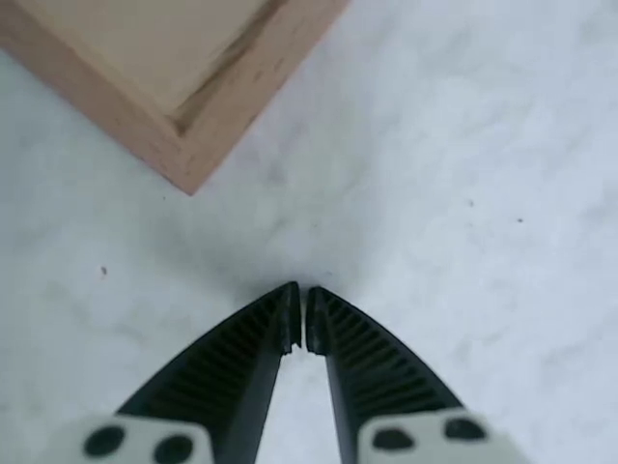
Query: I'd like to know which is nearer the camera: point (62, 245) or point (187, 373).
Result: Point (187, 373).
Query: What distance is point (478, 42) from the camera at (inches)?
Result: 3.8 inches.
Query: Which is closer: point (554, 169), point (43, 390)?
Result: Point (554, 169).
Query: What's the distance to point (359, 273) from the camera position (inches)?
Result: 4.6 inches.
